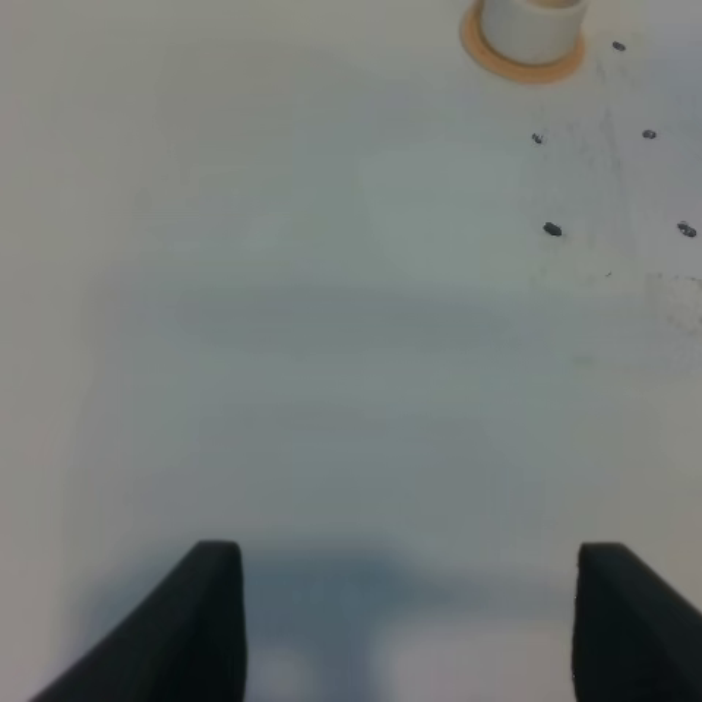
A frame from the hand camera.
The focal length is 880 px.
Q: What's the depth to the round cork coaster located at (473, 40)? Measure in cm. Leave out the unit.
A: 48.5
